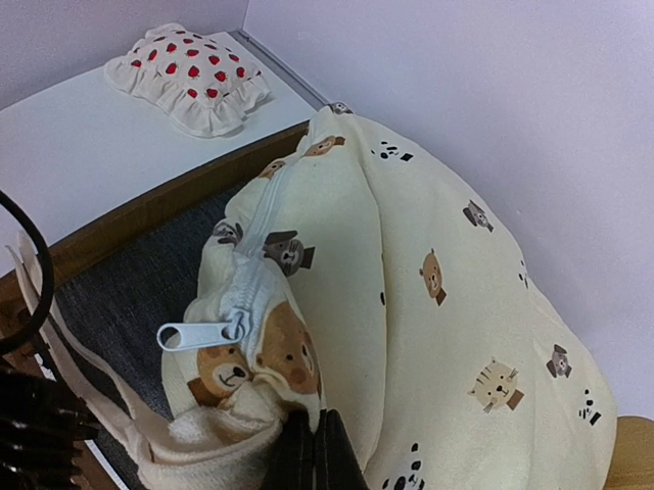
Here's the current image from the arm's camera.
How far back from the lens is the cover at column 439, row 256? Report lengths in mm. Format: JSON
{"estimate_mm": 230}
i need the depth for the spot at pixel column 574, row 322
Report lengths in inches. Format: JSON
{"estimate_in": 16.9}
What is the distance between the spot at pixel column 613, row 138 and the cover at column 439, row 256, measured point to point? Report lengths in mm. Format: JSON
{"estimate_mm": 289}
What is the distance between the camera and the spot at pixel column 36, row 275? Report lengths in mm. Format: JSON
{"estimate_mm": 197}
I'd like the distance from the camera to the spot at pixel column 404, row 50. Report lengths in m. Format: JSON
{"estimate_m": 0.430}
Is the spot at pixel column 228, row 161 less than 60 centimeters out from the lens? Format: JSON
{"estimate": true}
